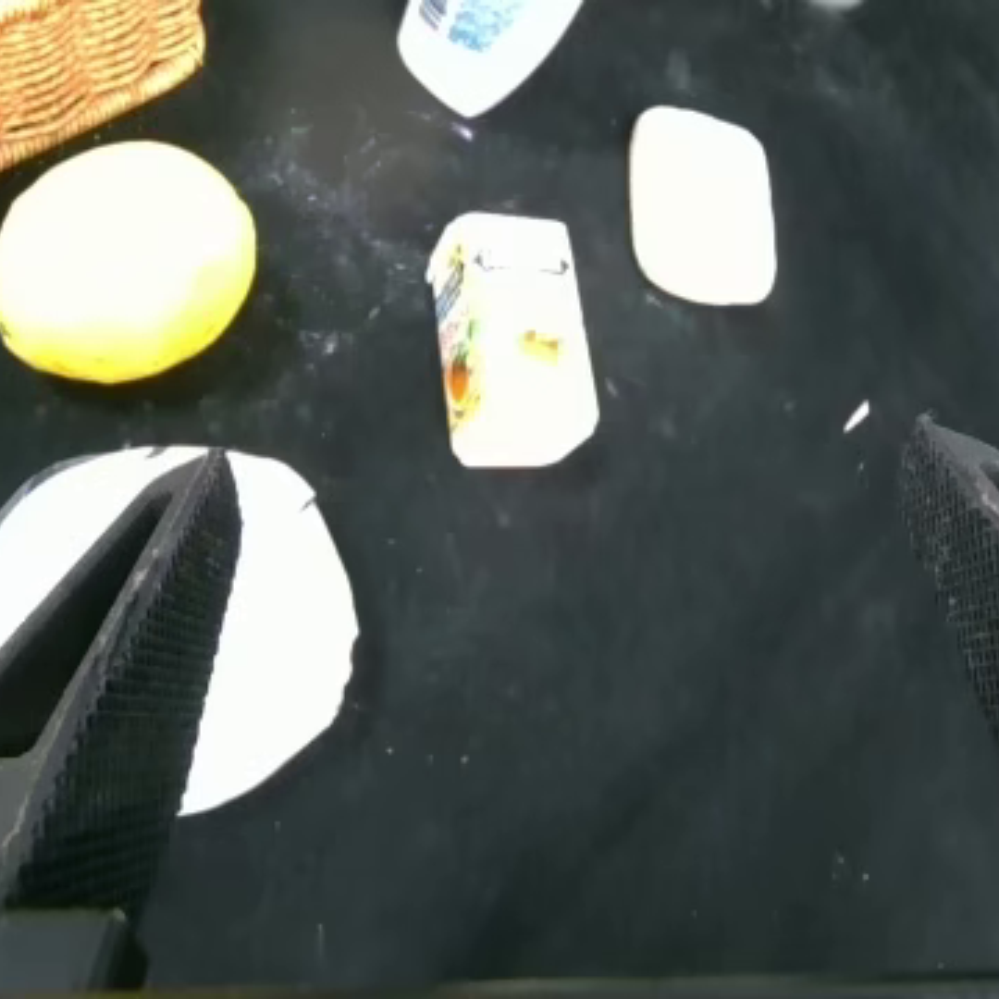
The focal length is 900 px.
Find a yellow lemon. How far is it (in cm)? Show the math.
Position in the image: (120, 259)
Edge pixels: (69, 163), (170, 364)
Apparent span = √((170 − 69)² + (364 − 163)²) = 225 px
True span ≈ 6.1 cm
Depth = focal length × true span ÷ apparent span = 900 × 6.1 ÷ 225 = 24.4 cm
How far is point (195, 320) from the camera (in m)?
0.268
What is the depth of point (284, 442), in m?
0.302
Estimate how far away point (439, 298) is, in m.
0.331
